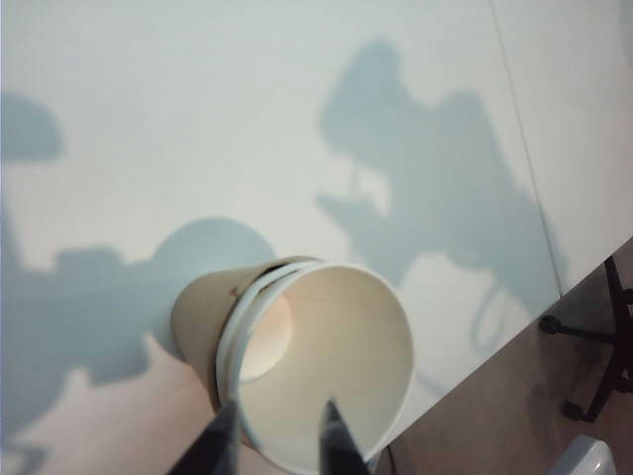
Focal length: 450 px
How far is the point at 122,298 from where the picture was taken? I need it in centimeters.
22 centimeters.
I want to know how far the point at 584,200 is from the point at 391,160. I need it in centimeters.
26 centimeters.
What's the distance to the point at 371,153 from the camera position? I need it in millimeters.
309 millimeters.
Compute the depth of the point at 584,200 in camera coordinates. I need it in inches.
18 inches.
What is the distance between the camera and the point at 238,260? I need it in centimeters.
26 centimeters.
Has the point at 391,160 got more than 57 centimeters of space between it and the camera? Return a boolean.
False
